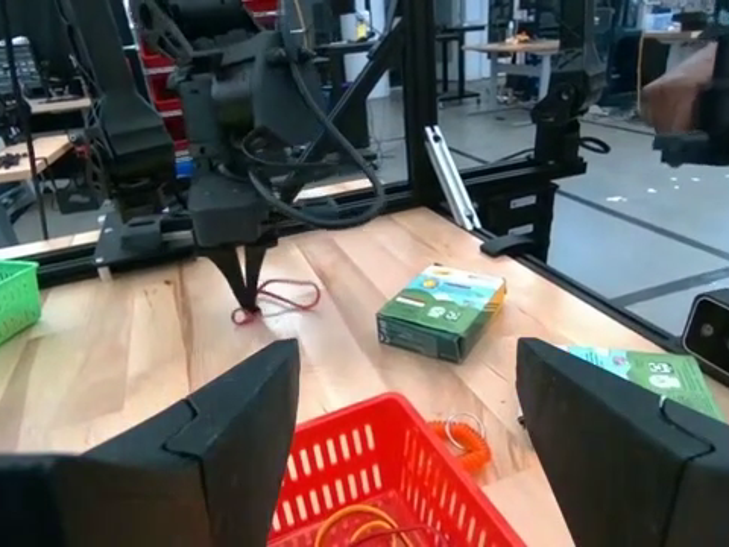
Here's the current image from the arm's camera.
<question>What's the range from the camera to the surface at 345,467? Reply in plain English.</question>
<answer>The camera is separated from the surface at 345,467 by 25.4 centimeters.</answer>
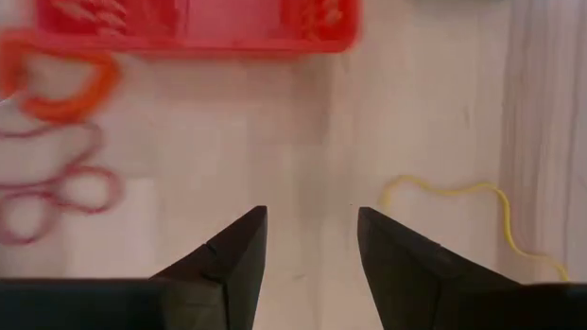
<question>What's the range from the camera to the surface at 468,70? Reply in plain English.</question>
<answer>The camera is separated from the surface at 468,70 by 18.5 centimeters.</answer>
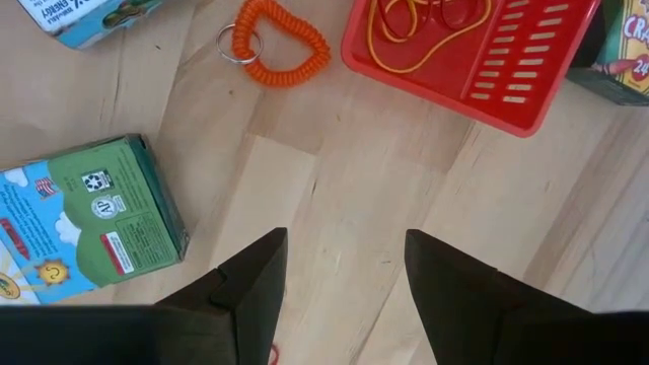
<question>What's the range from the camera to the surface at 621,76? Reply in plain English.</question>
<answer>The camera is separated from the surface at 621,76 by 20.7 centimeters.</answer>
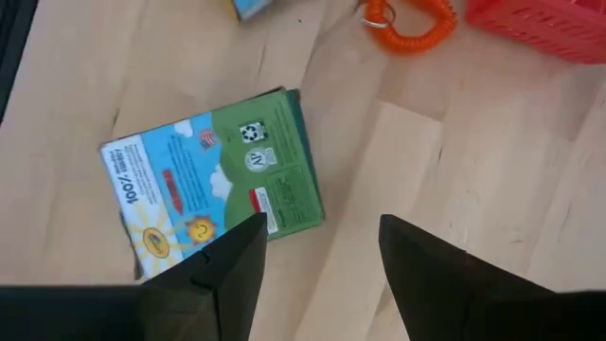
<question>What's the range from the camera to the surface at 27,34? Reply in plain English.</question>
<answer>The camera is separated from the surface at 27,34 by 16.9 centimeters.</answer>
